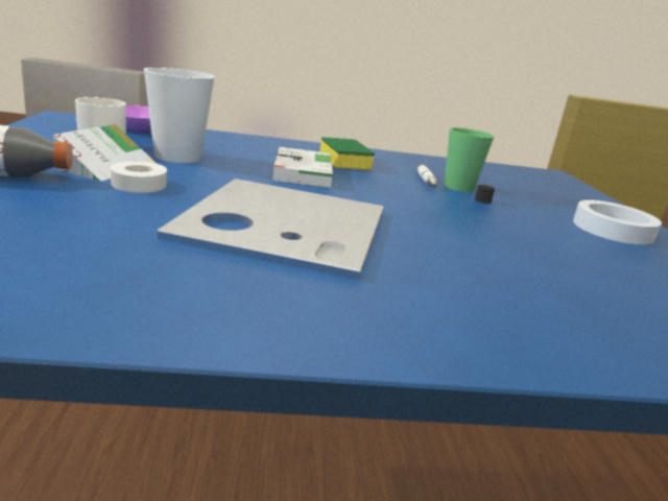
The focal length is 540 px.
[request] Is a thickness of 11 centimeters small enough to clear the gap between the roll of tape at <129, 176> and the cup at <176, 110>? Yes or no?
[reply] No.
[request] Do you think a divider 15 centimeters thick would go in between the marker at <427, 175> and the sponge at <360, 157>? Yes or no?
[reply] No.
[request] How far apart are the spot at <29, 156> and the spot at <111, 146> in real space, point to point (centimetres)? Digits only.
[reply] 12
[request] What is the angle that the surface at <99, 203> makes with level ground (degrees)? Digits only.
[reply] 0
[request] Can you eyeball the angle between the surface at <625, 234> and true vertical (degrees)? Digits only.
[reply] 0
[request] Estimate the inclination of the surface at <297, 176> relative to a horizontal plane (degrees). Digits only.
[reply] 90
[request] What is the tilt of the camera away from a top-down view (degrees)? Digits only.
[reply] 67
